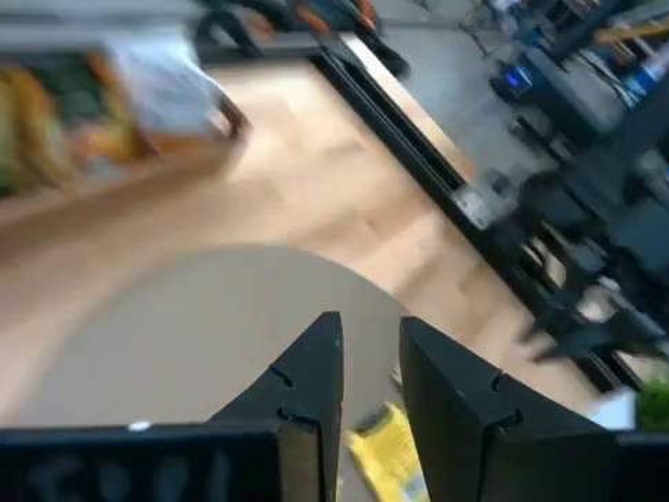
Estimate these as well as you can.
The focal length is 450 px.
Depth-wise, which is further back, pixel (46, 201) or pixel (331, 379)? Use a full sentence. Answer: When pixel (46, 201) and pixel (331, 379) are compared by camera distance, the farther is pixel (46, 201).
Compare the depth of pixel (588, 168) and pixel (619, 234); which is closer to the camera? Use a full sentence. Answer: Comparing how far pixel (588, 168) and pixel (619, 234) are from the camera, the nearer is pixel (619, 234).
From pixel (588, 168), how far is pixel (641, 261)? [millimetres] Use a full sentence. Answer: Measured point to point, pixel (588, 168) and pixel (641, 261) are 225mm apart.
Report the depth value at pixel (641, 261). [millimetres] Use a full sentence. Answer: Pixel (641, 261) sits 304mm from the camera.
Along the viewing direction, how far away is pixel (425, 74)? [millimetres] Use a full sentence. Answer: Relative to the camera, pixel (425, 74) sits at a depth of 3151mm.
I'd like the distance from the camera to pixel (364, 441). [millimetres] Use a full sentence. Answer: Measured from the camera, pixel (364, 441) is 340mm away.
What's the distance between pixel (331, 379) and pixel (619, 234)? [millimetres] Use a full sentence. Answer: Between pixel (331, 379) and pixel (619, 234), the distance is 312mm.
